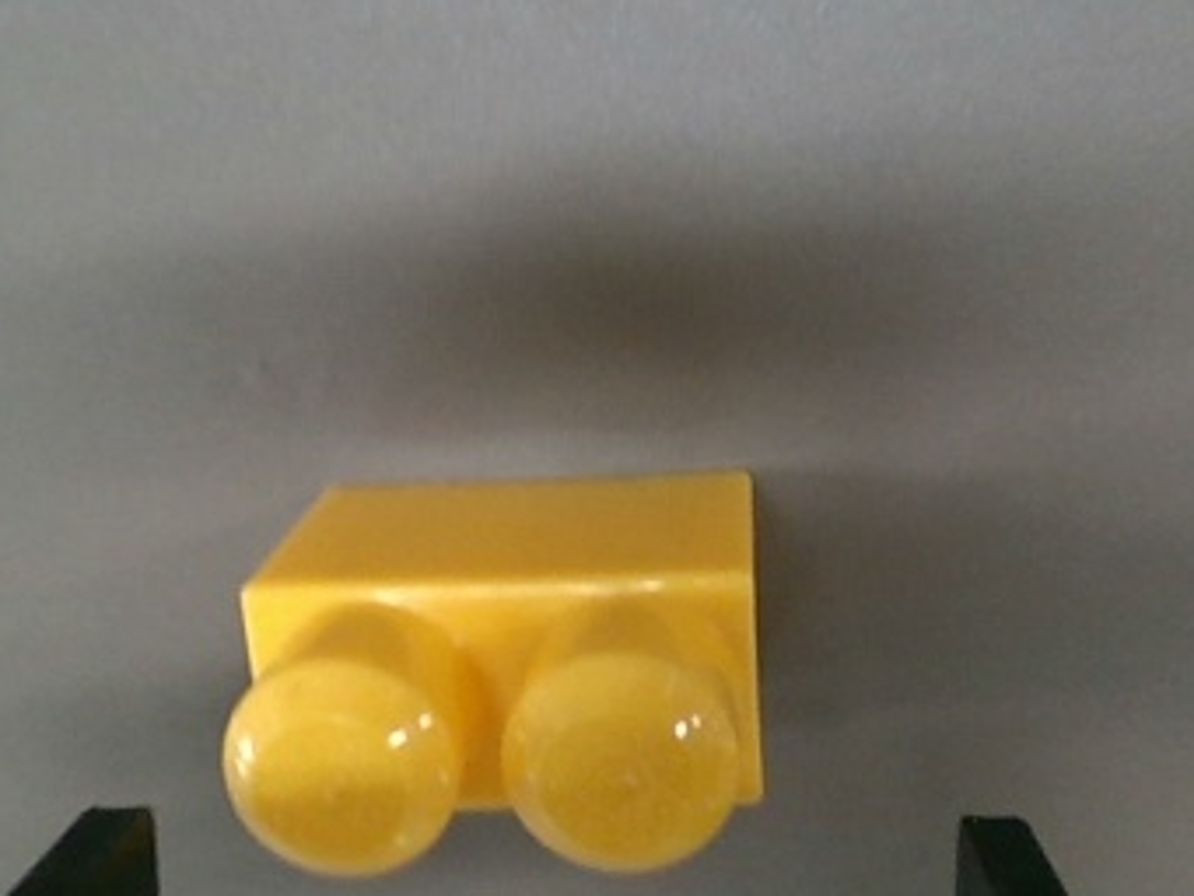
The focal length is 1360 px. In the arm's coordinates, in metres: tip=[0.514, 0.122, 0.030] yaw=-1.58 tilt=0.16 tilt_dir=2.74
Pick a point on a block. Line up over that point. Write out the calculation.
Block: pixel (502, 663)
Where the gripper would land: (594, 691)
Gap right in the image ≈ -0.006 m
Gap up in the image ≈ 0.024 m
Image right, in the arm's axes = (cos(yaw), sin(yaw)) = (cos(-1.58), sin(-1.58)) = (-0.009, -1.000)
Image up, in the arm's axes = (-sin(yaw), cos(yaw)) = (1.000, -0.009)
Move = gap right · image right + gap up · image up = -0.006 · (-0.009, -1.000) + 0.024 · (1.000, -0.009) = (0.024, 0.006) m
New position = tip + move = (0.514, 0.122) + (0.024, 0.006) = (0.538, 0.128) m
Length of the move = √(0.024² + 0.006²) = 0.025 m
Lined up before moving (within 0.02 m)? 0.025 ≥ 0.02, so no
